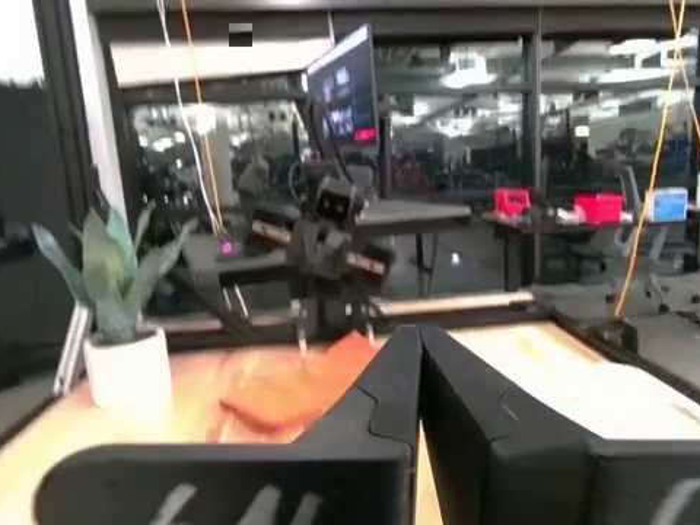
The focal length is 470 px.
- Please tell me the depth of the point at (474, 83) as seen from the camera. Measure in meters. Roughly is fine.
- 3.68 meters
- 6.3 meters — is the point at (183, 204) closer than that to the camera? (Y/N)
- Y
